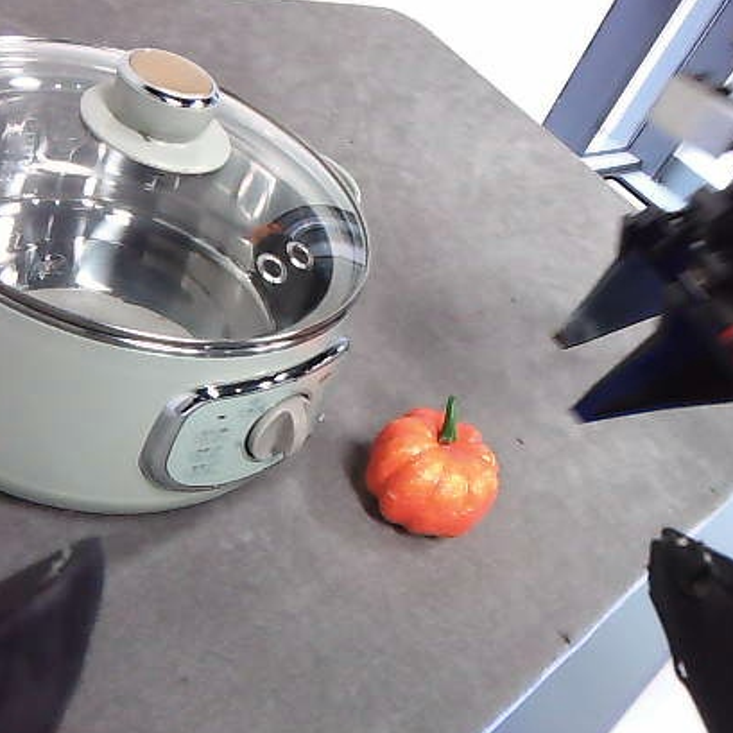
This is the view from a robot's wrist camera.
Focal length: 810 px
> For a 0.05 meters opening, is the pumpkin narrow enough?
no
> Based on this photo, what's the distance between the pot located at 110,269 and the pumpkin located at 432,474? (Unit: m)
Just about 0.234 meters.
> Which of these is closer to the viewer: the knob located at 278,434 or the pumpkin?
Going with the knob.
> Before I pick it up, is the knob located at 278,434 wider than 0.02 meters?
yes
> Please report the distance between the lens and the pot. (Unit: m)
Roughly 0.502 meters.
